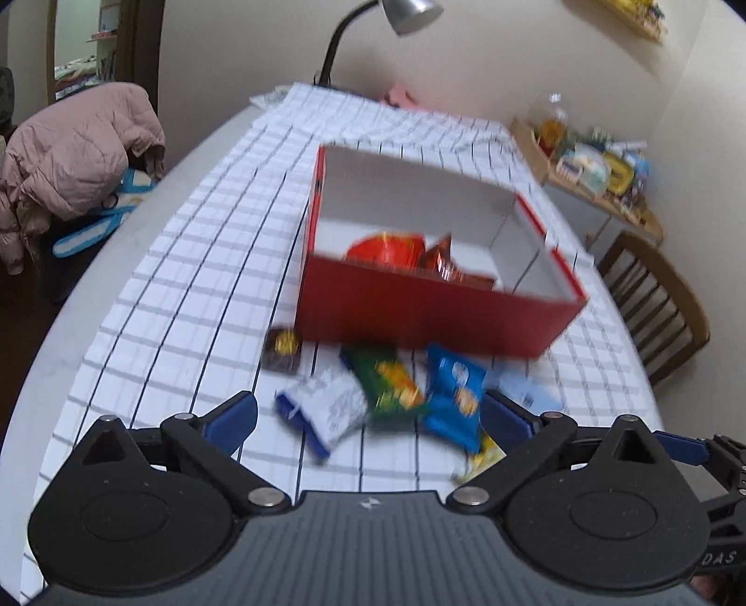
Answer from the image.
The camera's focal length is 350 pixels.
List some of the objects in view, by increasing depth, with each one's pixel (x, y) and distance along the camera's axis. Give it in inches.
white and blue packet: [328, 405]; 10.5 in
green snack packet: [391, 393]; 10.5 in
blue snack packet: [455, 392]; 11.1 in
white and blue packet: [514, 384]; 12.6 in
red snack packet: [398, 251]; 13.0 in
red snack packet: [437, 259]; 14.2 in
red cardboard box: [356, 195]; 17.0 in
wooden chair: [667, 324]; 30.3 in

